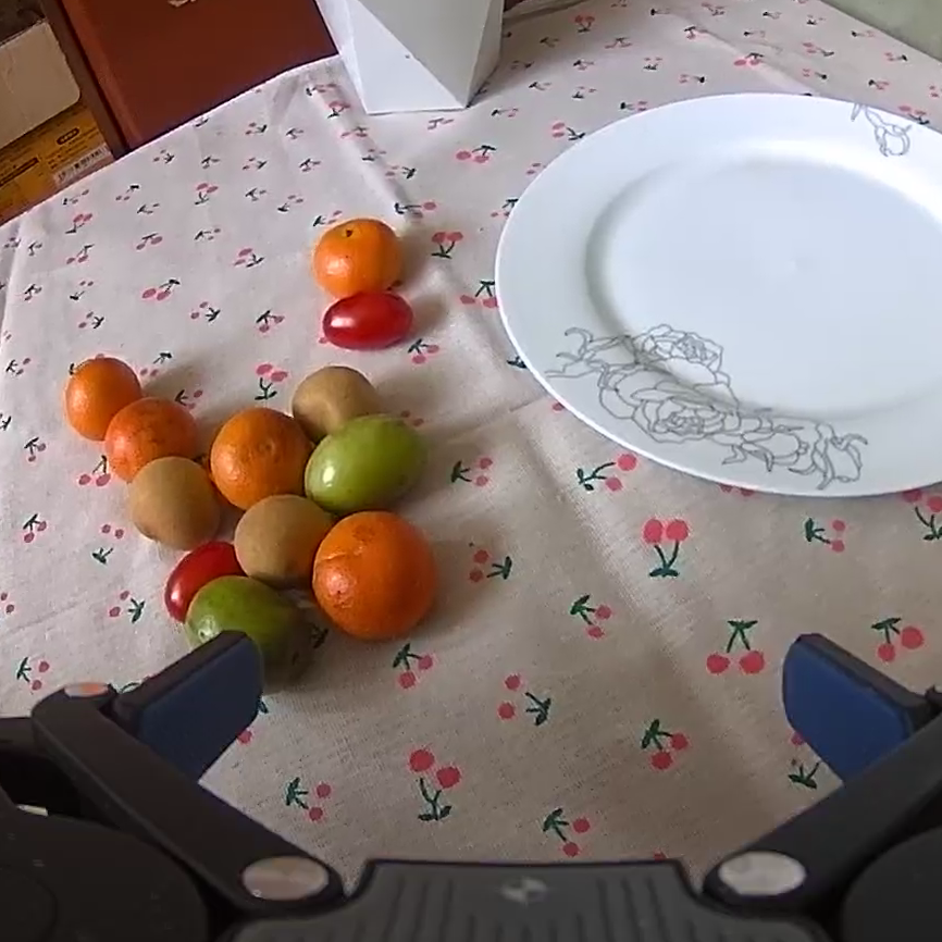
Would the white plate at 778,295 get closer to the centre if the camera's view shifted left?
1) no
2) yes
1
Relative to the white plate at 778,295, is the camera's pointing error a rightward one?
1) no
2) yes
1
